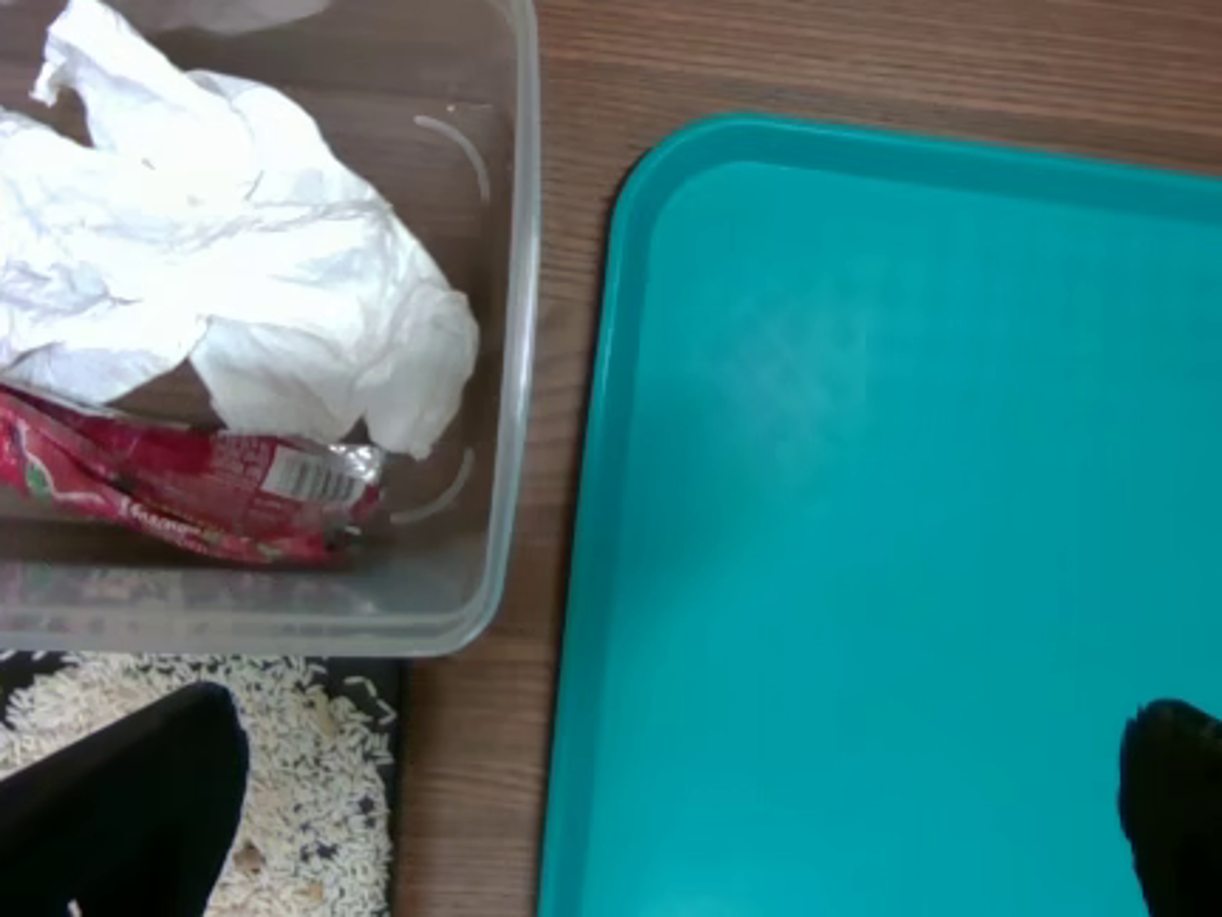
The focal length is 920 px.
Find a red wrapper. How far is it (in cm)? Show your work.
Pixel: (241, 496)
Edges: (162, 539), (182, 428)
Span in pixels = √((182 - 162)² + (539 - 428)²) = 113 px
True span ≈ 3.8 cm
Depth = focal length · true span / span in pixels = 920 · 3.8 / 113 = 30.9 cm
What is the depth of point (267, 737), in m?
0.326
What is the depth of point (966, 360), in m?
0.351
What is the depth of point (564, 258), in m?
0.337
